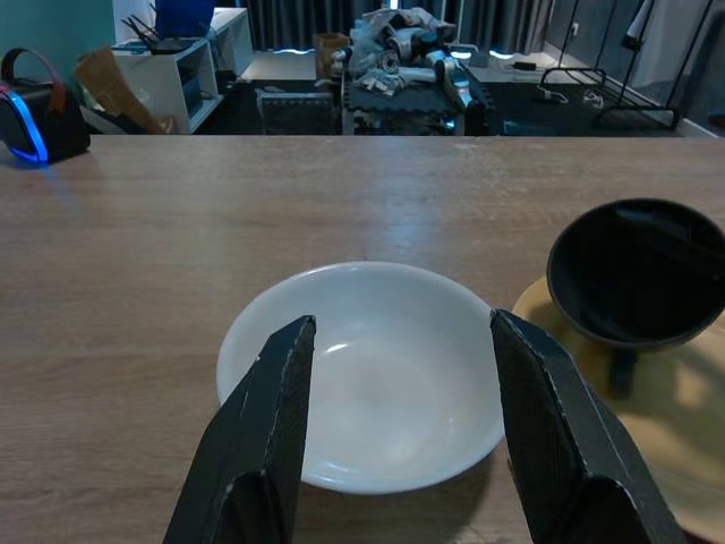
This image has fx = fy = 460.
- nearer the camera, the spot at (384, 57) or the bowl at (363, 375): bowl at (363, 375)
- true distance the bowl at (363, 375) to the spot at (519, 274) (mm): 161
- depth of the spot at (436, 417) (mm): 229
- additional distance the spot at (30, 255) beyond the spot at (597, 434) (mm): 289
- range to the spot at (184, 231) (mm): 390
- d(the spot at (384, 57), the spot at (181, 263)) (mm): 1596
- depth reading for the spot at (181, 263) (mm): 353
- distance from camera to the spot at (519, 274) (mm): 352
